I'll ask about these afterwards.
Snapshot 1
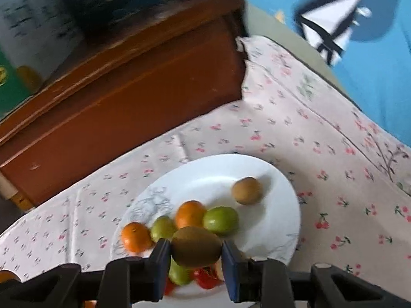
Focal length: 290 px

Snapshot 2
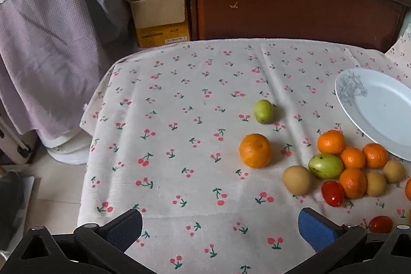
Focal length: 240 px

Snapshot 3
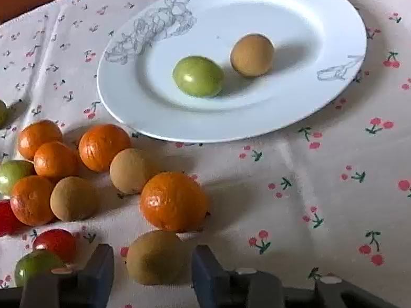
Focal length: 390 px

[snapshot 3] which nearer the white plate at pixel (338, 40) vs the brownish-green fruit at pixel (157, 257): the brownish-green fruit
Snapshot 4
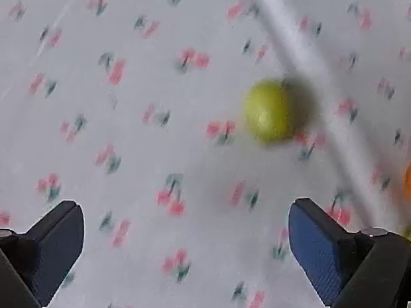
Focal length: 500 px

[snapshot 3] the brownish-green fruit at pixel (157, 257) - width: 3 centimetres
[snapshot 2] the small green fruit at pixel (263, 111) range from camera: 28 centimetres
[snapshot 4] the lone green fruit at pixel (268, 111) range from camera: 23 centimetres
